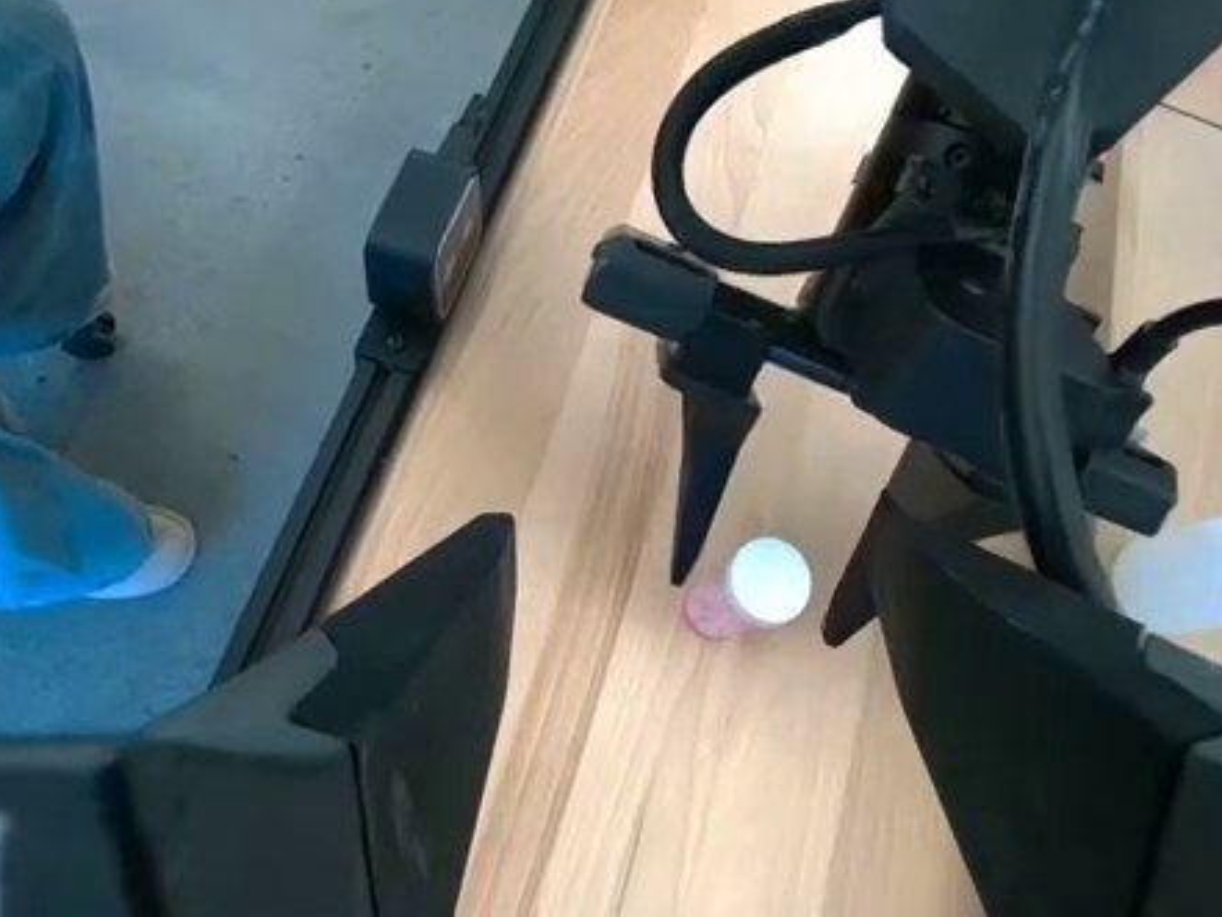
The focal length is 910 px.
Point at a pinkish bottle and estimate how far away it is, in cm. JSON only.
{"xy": [749, 597], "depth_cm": 27.4}
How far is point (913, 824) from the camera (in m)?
0.32
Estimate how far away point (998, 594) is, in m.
0.09
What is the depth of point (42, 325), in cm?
85.6
